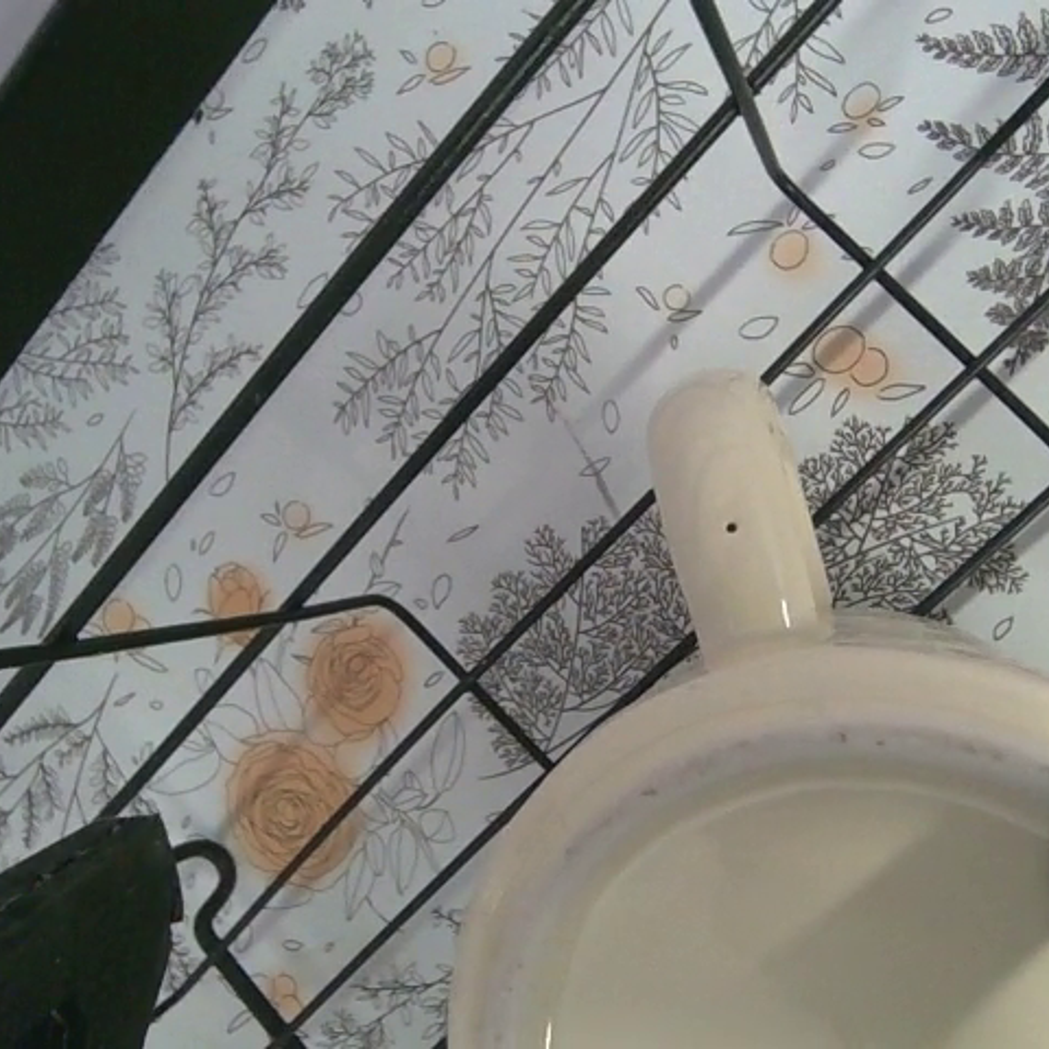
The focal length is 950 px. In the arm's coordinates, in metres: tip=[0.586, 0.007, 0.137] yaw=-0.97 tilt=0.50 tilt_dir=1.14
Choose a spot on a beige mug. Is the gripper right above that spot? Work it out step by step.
Beige mug: at (842, 873)
Going straight down, the gripper lands at: (625, 843)
Gap right in the image ≈ 0.022 m
Gap up in the image ≈ -0.005 m
Image right, in the arm's axes = (cos(yaw), sin(yaw)) = (cos(-0.97), sin(-0.97)) = (0.565, -0.825)
Image up, in the arm's axes = (-sin(yaw), cos(yaw)) = (0.825, 0.565)
Move = gap right × image right + gap up × image up = 0.022 × (0.565, -0.825) + (-0.005) × (0.825, 0.565) = (0.008, -0.021) m
Target = tip + move = (0.586, 0.007) + (0.008, -0.021) = (0.594, -0.014) m
Length of the move = √(0.008² + (-0.021)²) = 0.022 m
Lined up (within 0.02 m)? 0.022 ≥ 0.02, so no
